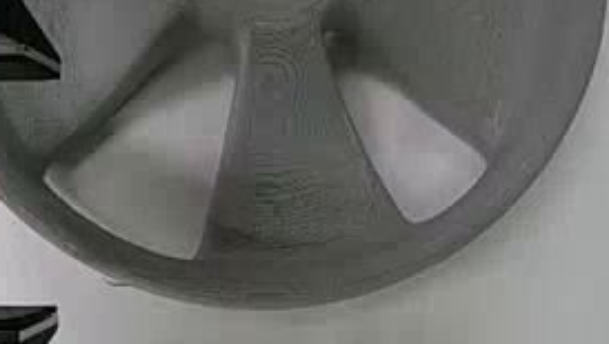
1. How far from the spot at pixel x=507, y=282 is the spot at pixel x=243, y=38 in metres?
About 0.173 m
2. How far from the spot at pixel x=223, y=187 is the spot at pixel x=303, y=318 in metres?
About 0.076 m
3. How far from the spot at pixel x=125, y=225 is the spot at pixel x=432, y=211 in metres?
About 0.148 m
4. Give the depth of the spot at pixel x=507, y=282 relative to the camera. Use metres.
About 0.244 m
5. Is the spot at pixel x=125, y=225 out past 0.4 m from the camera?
Nope
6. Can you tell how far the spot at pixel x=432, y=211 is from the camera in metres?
About 0.239 m
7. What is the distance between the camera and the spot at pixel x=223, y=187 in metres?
About 0.209 m
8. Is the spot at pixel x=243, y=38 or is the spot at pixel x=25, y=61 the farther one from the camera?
The spot at pixel x=243, y=38
